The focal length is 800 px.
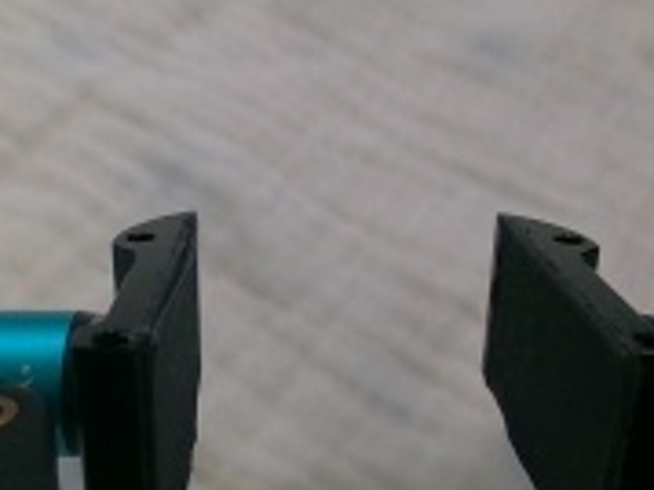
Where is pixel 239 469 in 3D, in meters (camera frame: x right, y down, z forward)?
(-0.015, 0.037, 0.131)

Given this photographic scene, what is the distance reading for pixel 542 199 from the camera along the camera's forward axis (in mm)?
171

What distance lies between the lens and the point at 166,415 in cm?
7.9

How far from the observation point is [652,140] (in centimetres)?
18.4

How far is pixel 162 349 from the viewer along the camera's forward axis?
0.078m

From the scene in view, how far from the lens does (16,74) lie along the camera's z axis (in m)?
0.178

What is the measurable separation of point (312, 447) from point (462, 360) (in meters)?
0.033

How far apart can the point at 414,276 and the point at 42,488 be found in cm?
10.5

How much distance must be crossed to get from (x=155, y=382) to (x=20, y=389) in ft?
0.040

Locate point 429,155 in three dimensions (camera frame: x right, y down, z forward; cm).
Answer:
(2.2, -1.9, 17.5)

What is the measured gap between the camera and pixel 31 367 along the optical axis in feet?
0.252

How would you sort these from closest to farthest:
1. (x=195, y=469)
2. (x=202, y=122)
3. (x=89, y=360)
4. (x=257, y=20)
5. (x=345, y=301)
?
(x=89, y=360)
(x=195, y=469)
(x=345, y=301)
(x=202, y=122)
(x=257, y=20)

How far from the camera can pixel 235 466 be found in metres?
0.131

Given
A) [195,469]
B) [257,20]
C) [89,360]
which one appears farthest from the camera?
[257,20]

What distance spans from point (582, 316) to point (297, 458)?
6.7cm

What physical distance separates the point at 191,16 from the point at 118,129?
0.135 ft

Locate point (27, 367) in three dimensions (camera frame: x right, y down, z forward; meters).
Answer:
(-0.030, 0.012, 0.077)

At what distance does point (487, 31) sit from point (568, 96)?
0.089ft

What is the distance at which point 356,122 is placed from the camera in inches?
7.03

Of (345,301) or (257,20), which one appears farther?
(257,20)

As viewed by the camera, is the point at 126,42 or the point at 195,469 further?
the point at 126,42

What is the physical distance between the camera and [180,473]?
86 millimetres

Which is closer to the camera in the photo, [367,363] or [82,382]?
[82,382]
